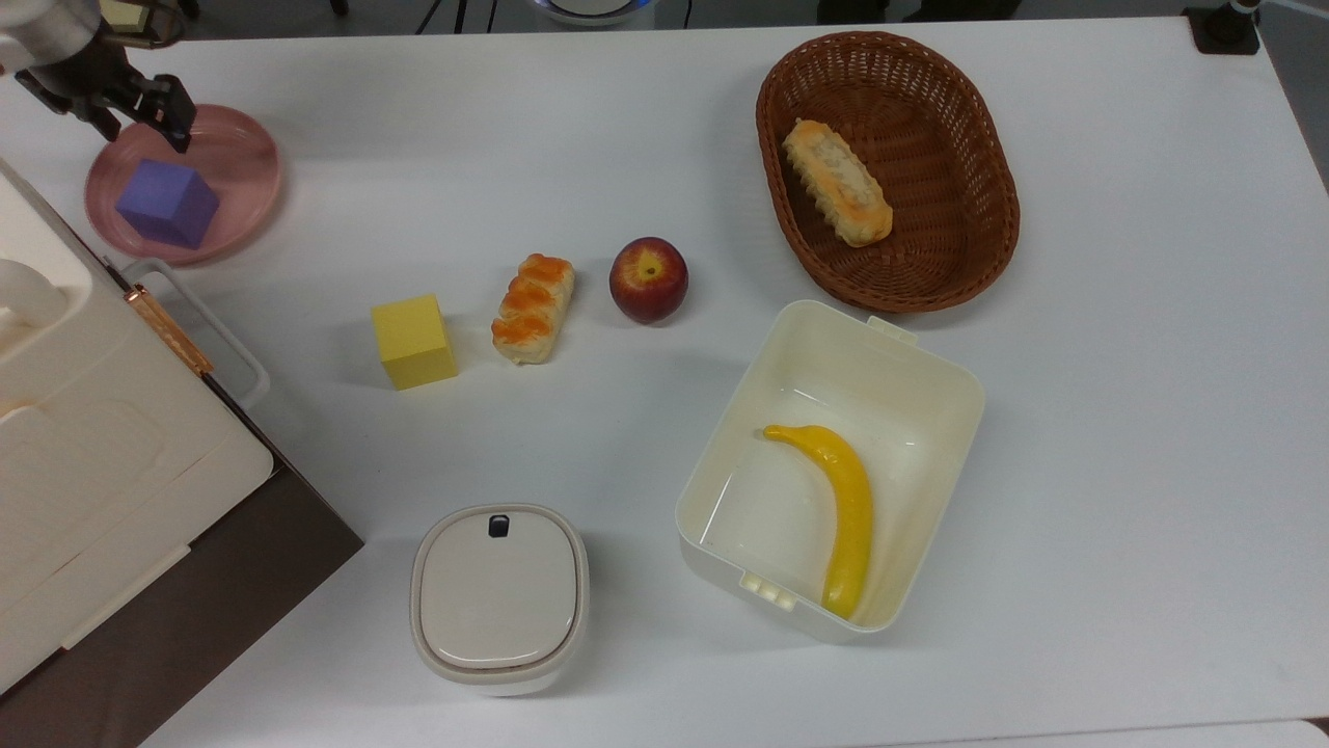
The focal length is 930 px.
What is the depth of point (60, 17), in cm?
70.4
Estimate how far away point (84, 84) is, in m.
0.771
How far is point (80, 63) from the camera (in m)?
0.753
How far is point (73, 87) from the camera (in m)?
0.769
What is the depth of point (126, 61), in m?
0.795
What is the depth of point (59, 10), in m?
0.701
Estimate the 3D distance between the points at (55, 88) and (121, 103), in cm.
5.6
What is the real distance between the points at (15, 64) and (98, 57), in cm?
6.0
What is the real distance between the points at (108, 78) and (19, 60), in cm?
7.2
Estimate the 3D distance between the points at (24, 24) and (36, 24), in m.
0.008
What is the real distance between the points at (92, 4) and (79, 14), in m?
0.022
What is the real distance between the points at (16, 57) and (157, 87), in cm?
11.3
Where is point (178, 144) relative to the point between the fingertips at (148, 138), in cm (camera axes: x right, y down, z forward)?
3.7, 1.0, -1.7
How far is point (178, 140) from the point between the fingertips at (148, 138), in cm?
4.4
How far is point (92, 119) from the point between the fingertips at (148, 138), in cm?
5.0
